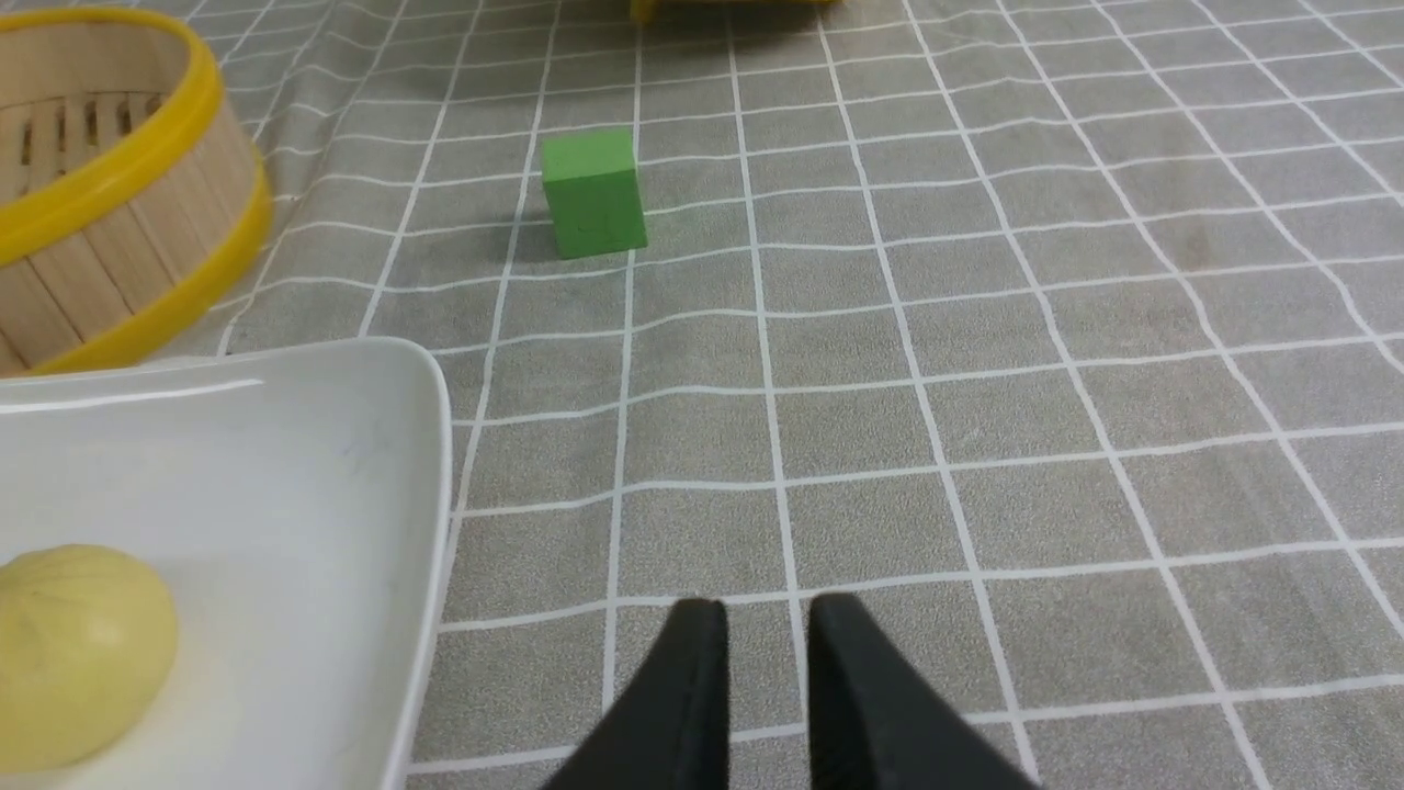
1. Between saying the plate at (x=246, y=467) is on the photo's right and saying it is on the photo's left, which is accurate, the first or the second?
the second
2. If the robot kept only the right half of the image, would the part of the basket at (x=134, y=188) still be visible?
no
